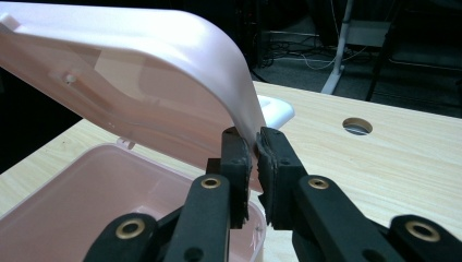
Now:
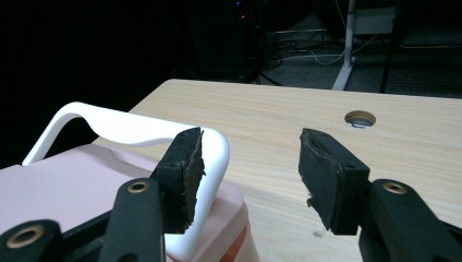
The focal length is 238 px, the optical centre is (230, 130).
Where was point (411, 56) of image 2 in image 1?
[395, 71]
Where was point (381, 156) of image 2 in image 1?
[377, 164]
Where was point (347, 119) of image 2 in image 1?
[344, 125]
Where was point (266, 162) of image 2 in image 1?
hidden
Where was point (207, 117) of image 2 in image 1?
hidden
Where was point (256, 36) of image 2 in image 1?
[251, 33]
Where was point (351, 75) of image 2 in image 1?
[338, 83]
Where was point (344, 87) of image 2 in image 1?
[332, 94]
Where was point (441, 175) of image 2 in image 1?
[432, 187]
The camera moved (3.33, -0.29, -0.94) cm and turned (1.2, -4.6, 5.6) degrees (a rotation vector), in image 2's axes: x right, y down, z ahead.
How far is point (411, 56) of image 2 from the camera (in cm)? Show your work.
Same point in image 1: (395, 71)
Lens distortion: small
Without the rotation = (395, 71) rotated by (-1.2, 4.6, -5.6) degrees = (417, 55)
Disparity in x = 417 − 411 = 6 px, too small to triangulate
Depth ≈ 161.2 cm
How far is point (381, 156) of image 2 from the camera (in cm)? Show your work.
Same point in image 1: (377, 164)
Lens distortion: small
Without the rotation = (377, 164) rotated by (-1.2, 4.6, -5.6) degrees = (408, 155)
Disparity in x = 408 − 381 = 27 px
Pixels from centre = 408 − 230 = 178 px
Depth = (focal length × move right − pixels from centre × move ahead) / disparity = (238 × 3.33 − 178 × (-0.94)) / 27 = (792.54 − (-167.32)) / 27 = 959.86 / 27 = 35.6 cm
